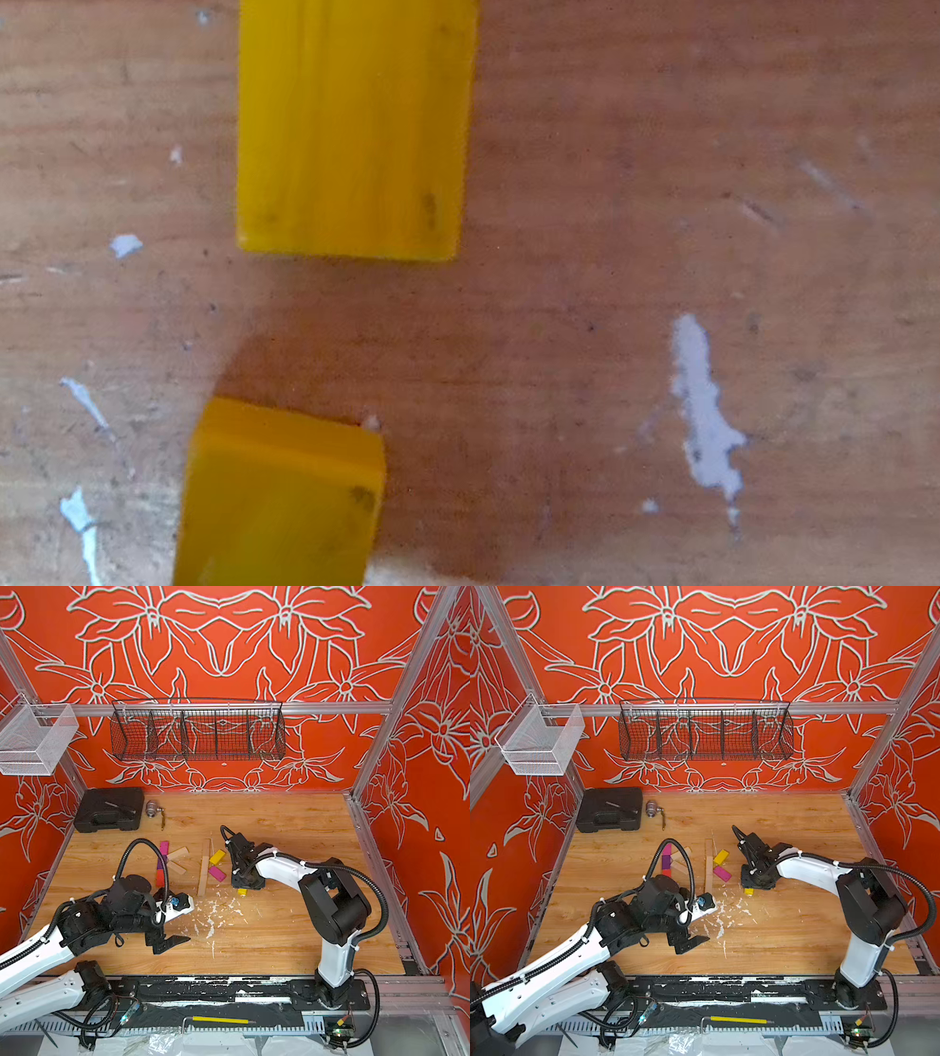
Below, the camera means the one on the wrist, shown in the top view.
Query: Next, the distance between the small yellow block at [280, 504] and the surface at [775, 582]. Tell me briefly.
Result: About 81 mm apart.
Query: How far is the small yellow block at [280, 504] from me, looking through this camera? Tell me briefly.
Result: It's 89 mm away.
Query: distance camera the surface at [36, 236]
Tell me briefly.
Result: Looks like 87 mm.
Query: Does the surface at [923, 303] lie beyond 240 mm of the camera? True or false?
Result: false
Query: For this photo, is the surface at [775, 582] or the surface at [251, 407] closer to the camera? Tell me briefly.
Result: The nearer one is the surface at [251, 407].
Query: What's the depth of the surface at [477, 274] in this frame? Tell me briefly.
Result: Roughly 101 mm from the viewpoint.
